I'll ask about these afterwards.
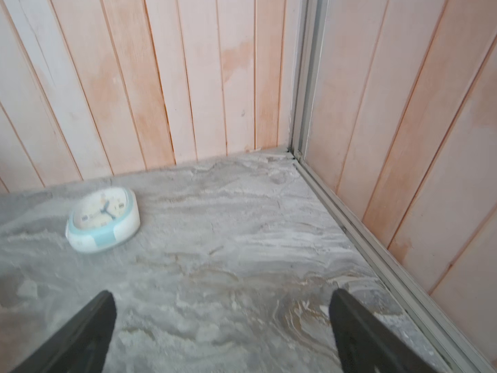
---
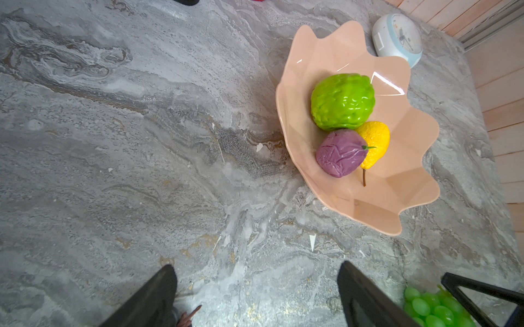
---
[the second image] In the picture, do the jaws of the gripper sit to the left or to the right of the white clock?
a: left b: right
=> a
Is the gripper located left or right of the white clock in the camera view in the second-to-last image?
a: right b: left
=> a
